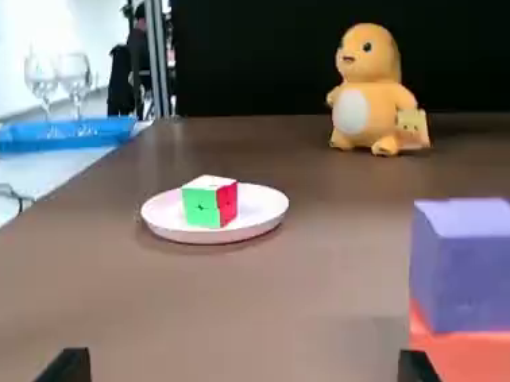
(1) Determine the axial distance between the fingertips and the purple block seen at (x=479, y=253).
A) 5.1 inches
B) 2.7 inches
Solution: A
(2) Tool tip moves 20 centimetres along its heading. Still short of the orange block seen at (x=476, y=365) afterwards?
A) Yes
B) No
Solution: B
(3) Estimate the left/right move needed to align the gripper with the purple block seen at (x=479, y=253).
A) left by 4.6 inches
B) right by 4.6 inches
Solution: B
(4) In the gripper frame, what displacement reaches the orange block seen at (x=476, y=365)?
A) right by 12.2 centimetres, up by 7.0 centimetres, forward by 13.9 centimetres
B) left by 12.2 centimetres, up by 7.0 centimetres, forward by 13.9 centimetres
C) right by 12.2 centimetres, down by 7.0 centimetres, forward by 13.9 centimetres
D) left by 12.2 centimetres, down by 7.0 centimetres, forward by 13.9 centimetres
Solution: C
